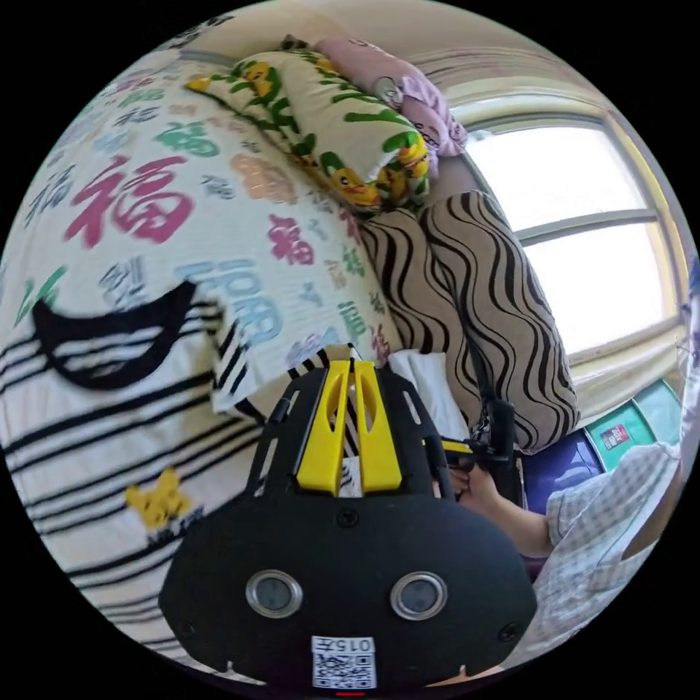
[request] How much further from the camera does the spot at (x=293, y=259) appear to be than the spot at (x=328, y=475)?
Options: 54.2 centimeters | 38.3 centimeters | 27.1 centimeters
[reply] 27.1 centimeters
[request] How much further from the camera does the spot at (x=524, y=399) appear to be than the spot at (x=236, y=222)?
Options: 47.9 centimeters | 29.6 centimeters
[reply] 29.6 centimeters
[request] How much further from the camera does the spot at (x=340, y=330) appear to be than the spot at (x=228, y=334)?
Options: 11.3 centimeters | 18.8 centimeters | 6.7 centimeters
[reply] 18.8 centimeters
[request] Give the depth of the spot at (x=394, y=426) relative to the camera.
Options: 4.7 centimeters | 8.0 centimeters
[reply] 8.0 centimeters
